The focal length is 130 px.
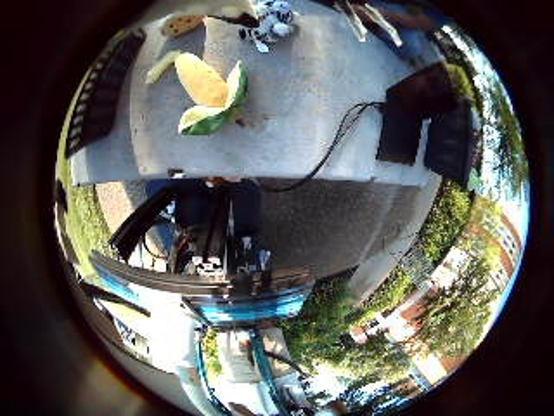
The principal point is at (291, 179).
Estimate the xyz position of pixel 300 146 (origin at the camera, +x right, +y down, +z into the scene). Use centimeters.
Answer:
(2.7, -10.9, 30.1)

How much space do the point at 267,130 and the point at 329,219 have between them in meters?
1.052

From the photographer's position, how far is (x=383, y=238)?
5.794ft

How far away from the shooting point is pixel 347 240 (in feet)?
4.570

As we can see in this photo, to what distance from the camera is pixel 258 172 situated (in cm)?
30.0

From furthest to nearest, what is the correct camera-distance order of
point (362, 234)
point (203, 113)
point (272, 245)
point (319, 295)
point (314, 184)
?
point (319, 295)
point (362, 234)
point (272, 245)
point (314, 184)
point (203, 113)

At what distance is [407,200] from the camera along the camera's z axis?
1598mm

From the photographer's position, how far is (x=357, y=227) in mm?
1364

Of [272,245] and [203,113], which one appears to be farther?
[272,245]

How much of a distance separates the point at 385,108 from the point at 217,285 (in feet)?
2.016

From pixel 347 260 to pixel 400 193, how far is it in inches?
47.53

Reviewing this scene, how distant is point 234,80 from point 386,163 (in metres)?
0.542

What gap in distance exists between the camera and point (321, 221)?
1.127 meters

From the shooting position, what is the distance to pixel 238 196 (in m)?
0.477

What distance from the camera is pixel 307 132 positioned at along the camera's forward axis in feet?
0.953

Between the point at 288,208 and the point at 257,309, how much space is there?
0.784 metres

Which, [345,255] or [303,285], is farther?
[345,255]

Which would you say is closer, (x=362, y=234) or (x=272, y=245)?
(x=272, y=245)

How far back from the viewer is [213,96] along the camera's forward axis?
0.159m

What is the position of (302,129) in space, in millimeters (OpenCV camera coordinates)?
(30, -146, 283)

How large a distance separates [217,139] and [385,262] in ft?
12.318

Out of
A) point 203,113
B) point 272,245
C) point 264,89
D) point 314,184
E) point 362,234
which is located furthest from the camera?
point 362,234

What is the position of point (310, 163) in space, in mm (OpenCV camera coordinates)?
(55, -73, 329)
